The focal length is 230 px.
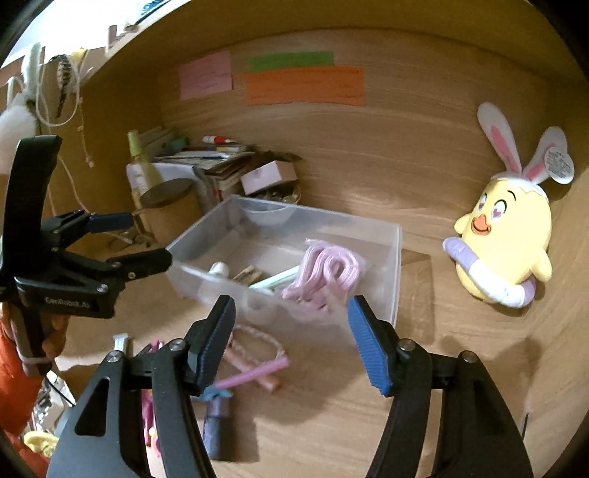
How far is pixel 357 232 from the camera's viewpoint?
0.296 metres

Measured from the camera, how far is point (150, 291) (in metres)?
0.296

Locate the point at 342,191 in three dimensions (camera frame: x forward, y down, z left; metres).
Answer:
(0.389, -0.095, -0.094)

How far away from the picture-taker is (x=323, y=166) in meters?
0.376

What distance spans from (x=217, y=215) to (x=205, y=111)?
0.840ft

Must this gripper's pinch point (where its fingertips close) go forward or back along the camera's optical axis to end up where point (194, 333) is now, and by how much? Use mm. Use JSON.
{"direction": "back", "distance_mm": 47}

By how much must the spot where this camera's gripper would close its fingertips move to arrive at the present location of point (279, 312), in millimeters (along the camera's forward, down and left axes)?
(72, 26, 10)

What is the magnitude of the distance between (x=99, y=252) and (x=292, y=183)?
0.448 metres

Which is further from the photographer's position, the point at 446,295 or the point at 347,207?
the point at 347,207

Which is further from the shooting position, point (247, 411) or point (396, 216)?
point (396, 216)

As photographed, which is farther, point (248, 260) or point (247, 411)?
point (248, 260)

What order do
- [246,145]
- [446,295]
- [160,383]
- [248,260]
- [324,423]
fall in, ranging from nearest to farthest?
[160,383] < [324,423] < [446,295] < [248,260] < [246,145]

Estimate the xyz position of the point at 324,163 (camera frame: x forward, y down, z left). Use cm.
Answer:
(37.3, -14.0, -6.0)

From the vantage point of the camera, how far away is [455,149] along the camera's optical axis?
0.257 m

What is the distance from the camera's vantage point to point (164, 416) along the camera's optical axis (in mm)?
41

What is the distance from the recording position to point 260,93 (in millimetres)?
337

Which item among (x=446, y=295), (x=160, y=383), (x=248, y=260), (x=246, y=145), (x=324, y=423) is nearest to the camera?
(x=160, y=383)

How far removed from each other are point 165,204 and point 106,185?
0.248m

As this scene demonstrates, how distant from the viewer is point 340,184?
1.259 feet

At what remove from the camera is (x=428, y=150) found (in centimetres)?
28.3

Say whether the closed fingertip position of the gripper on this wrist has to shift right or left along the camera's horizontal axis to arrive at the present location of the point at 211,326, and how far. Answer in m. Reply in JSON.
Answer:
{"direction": "left", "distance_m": 0.033}

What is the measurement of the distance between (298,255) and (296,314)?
160 millimetres

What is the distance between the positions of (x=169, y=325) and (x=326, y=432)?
8.74 inches

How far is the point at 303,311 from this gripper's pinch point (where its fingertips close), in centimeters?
5.8

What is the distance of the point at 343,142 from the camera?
337 millimetres

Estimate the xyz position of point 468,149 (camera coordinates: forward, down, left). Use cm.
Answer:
(24.6, -14.8, -27.6)

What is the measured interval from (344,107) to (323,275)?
25.8 cm
